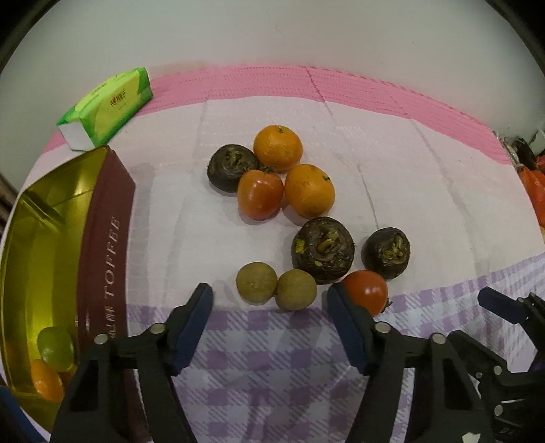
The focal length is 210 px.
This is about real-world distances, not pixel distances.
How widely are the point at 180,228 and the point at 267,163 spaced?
0.082 m

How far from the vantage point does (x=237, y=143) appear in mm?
188

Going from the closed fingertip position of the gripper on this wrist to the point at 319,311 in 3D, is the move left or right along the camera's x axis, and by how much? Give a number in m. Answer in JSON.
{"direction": "right", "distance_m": 0.030}

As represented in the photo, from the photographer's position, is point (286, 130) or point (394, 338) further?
point (286, 130)

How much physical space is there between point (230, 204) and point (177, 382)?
0.132 metres

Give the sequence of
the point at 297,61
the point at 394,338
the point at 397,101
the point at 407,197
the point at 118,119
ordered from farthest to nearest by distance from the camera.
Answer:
the point at 297,61
the point at 397,101
the point at 118,119
the point at 407,197
the point at 394,338

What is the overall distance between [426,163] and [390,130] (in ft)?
0.211

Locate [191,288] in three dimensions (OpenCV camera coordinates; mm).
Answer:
(-52, 37, 126)

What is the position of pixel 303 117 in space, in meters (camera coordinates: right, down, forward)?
(0.037, -0.130, 0.213)

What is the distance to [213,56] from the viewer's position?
0.269 meters

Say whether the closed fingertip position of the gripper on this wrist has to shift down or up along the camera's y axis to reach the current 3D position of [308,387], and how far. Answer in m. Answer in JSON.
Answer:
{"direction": "down", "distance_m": 0.060}

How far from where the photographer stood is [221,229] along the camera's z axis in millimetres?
147

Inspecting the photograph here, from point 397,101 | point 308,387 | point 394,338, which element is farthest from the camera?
point 397,101

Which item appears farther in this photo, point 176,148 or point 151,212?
point 176,148

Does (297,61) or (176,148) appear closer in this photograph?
(176,148)

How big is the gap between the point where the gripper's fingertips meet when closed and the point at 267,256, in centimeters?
2.0

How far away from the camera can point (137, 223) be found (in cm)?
14.7

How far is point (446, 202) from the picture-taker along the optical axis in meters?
0.170

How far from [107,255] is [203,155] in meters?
0.121

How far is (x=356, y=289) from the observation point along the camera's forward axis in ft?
0.350

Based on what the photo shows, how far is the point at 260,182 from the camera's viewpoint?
13.1cm

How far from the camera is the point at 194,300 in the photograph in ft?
0.314

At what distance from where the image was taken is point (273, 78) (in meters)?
0.264

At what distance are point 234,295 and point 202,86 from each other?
30.4cm

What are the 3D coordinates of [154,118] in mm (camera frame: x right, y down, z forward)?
(-154, -149, 215)

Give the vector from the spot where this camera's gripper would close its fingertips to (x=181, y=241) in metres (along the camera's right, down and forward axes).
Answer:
(-0.064, -0.028, 0.011)

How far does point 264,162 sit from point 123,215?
0.400ft
